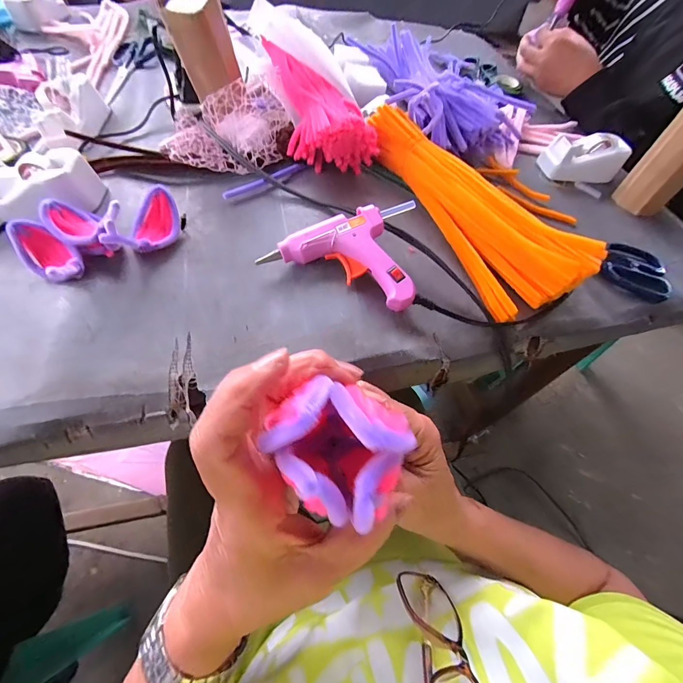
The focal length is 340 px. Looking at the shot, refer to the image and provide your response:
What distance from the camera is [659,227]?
430 mm

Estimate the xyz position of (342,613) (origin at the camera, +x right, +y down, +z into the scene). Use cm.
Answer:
(0.1, 18.9, 23.8)

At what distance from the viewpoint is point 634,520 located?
96.7 cm

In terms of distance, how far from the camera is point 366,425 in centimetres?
11.9

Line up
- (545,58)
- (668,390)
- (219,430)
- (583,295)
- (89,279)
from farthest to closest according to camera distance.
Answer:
(668,390), (545,58), (583,295), (89,279), (219,430)

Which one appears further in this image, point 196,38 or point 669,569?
point 669,569

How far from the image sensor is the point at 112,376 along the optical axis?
259 mm

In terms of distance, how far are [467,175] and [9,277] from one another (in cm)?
45.4

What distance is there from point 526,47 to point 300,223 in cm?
58.0

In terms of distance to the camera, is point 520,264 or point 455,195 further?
point 455,195

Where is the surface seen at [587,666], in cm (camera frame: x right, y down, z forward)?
(14.7, 19.4, 20.4)

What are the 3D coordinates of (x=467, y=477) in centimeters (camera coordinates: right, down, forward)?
(35.1, 38.0, 95.3)

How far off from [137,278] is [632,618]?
1.569 feet

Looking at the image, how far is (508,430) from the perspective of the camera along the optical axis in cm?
103.7

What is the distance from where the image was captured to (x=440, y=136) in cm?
44.2

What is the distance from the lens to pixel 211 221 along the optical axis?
1.198 ft

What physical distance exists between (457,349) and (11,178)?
0.468 metres

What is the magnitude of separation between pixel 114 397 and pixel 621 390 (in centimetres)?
147.3

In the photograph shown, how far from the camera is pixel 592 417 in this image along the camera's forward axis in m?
1.174

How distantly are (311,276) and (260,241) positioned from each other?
0.245 ft

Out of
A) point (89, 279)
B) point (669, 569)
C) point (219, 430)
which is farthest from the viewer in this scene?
point (669, 569)

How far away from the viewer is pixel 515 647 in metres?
0.221

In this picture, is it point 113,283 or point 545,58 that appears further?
point 545,58
